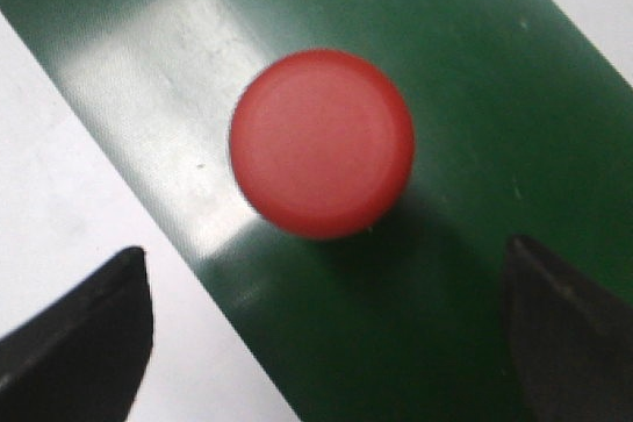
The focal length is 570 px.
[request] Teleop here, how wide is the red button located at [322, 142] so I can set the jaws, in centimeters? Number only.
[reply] 3.3
